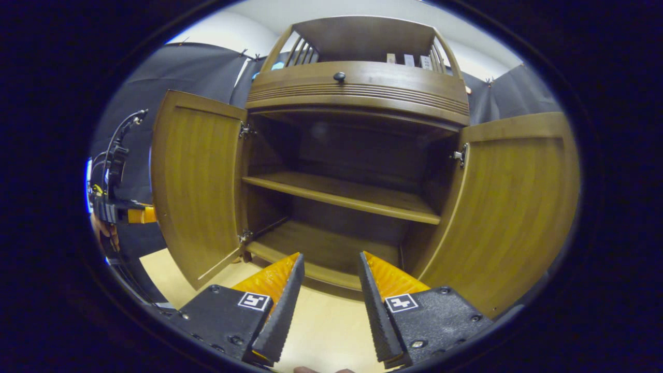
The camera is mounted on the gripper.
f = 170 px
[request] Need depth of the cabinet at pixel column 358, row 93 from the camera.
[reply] 0.282 m
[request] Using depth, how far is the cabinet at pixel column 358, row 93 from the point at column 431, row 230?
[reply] 0.390 m
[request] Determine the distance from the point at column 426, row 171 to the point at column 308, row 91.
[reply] 0.471 m
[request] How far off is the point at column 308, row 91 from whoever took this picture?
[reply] 0.313 m
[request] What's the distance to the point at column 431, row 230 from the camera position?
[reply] 0.343 m
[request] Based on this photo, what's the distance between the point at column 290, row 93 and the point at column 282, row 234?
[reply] 0.589 m
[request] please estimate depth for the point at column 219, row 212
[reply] 0.391 m
